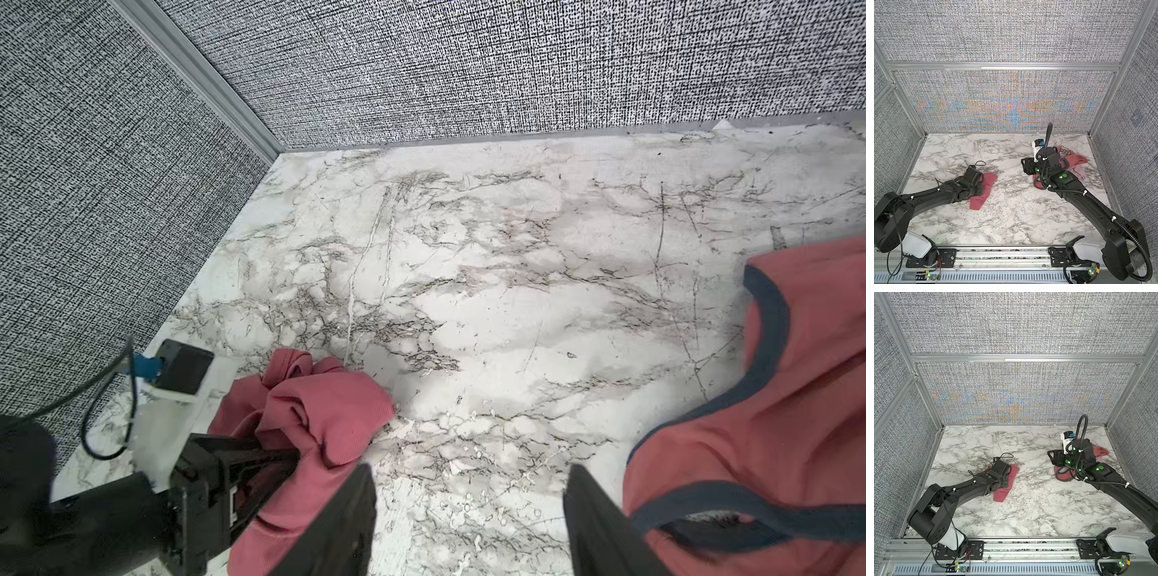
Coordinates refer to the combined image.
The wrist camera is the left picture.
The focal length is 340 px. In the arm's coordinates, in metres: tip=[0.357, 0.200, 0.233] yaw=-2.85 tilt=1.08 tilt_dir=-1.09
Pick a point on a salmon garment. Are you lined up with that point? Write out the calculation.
Salmon garment: pixel (815, 392)
Going straight down, the gripper lands at: (559, 513)
Offset right in the picture ~ 0.169 m
Offset up in the picture ~ 0.055 m
Picture right, in the arm's axes = (cos(yaw), sin(yaw)) = (cos(-2.85), sin(-2.85)) = (-0.958, -0.287)
Picture up, in the arm's axes = (-sin(yaw), cos(yaw)) = (0.287, -0.958)
Move = offset right * picture right + offset up * picture up = 0.169 * (-0.958, -0.287) + 0.055 * (0.287, -0.958) = (-0.146, -0.101) m
New position = tip + move = (0.357, 0.200) + (-0.146, -0.101) = (0.211, 0.099) m
Length of the move = sqrt((-0.146)**2 + (-0.101)**2) = 0.178 m
Lined up (within 0.02 m)? 0.178 >= 0.02, so no
